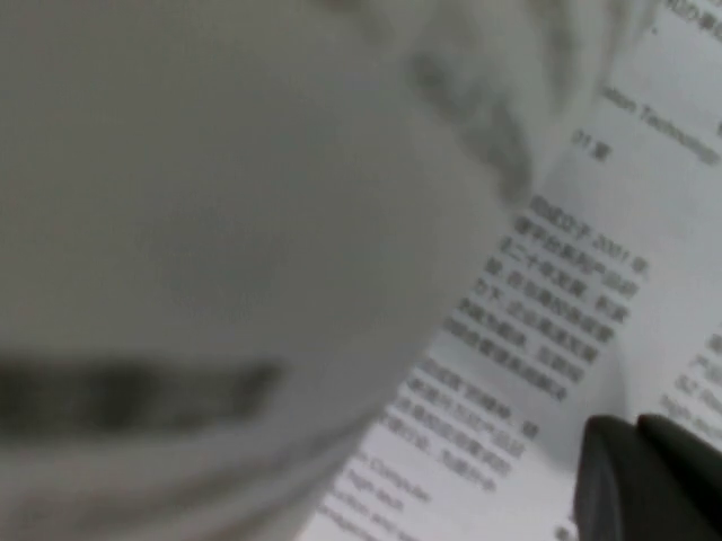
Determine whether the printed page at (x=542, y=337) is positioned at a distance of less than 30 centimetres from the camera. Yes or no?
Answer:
Yes.
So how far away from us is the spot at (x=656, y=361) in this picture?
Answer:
Close to 13.3 centimetres.
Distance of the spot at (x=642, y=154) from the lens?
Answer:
I'd estimate 13.4 centimetres.
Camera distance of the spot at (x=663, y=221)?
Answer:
Its depth is about 13.3 centimetres.
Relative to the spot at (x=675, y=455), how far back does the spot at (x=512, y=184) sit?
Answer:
Looks like 5.0 centimetres.
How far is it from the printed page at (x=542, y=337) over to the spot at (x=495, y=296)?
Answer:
It comes to 1.2 centimetres.
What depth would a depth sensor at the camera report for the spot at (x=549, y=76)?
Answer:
Roughly 13.8 centimetres.
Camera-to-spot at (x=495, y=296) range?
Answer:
Approximately 14.1 centimetres.
